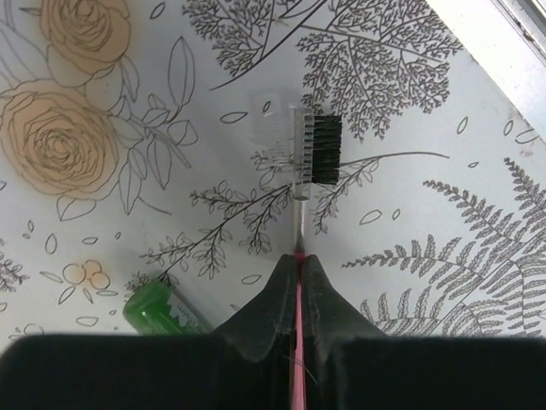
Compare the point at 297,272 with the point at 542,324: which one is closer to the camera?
The point at 297,272.

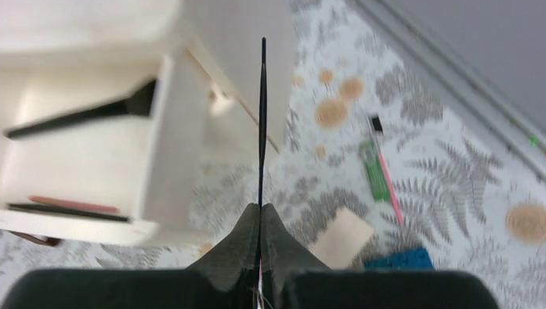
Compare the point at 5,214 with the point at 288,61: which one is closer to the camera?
The point at 5,214.

